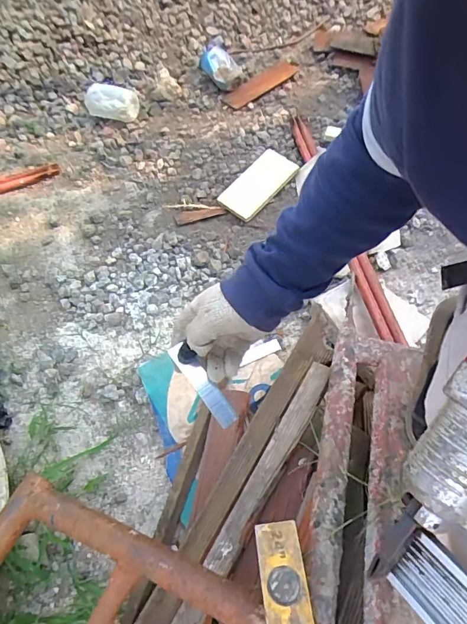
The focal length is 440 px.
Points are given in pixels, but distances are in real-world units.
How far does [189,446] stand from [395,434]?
35.5 centimetres

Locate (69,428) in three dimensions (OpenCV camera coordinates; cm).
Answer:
(-31.7, 22.4, 84.0)

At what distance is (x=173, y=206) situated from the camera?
3.539 feet

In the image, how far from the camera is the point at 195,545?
660mm

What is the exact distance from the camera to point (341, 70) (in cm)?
131.3

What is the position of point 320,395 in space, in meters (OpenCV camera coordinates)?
(0.144, 0.138, 0.721)

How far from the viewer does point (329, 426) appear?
0.63m

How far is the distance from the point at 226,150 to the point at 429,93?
3.360ft

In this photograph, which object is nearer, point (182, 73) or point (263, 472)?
point (263, 472)

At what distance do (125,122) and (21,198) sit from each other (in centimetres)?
36.5

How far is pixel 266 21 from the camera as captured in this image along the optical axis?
56.36 inches

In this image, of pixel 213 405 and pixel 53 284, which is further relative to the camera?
pixel 53 284

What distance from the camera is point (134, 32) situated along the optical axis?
1394 mm

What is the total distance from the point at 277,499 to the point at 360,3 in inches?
60.14

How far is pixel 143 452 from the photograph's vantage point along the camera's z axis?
0.82 meters

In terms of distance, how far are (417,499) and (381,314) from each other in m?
0.57

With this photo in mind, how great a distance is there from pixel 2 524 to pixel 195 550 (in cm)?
27.4

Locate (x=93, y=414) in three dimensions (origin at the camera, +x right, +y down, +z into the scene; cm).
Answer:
(-27.4, 20.0, 85.2)

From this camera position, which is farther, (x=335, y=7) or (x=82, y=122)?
(x=335, y=7)

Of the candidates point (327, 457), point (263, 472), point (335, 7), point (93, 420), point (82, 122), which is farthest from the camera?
point (335, 7)

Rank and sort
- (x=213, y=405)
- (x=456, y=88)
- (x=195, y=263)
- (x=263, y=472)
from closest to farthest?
(x=456, y=88)
(x=213, y=405)
(x=263, y=472)
(x=195, y=263)

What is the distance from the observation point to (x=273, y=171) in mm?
1108

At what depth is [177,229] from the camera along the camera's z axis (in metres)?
1.04
